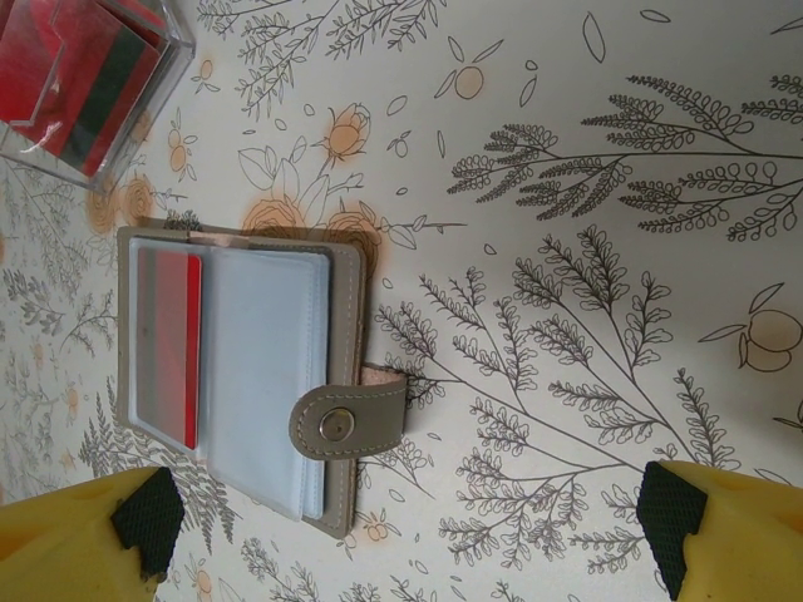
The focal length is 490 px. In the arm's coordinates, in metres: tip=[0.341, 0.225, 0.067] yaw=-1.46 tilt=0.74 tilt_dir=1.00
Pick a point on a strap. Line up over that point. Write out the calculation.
Strap: at (339, 420)
Where the gripper would land: (520, 426)
Gap right in the image ≈ -0.042 m
Gap up in the image ≈ 0.003 m
Image right, in the arm's axes = (cos(yaw), sin(yaw)) = (cos(-1.46), sin(-1.46)) = (0.111, -0.994)
Image up, in the arm's axes = (-sin(yaw), cos(yaw)) = (0.994, 0.111)
Move = gap right * image right + gap up * image up = -0.042 * (0.111, -0.994) + 0.003 * (0.994, 0.111) = (-0.002, 0.042) m
New position = tip + move = (0.341, 0.225) + (-0.002, 0.042) = (0.339, 0.267) m
Distance to move = sqrt((-0.002)^2 + 0.042^2) = 0.042 m
Already lined up (within 0.02 m)? 0.042 >= 0.02, so no
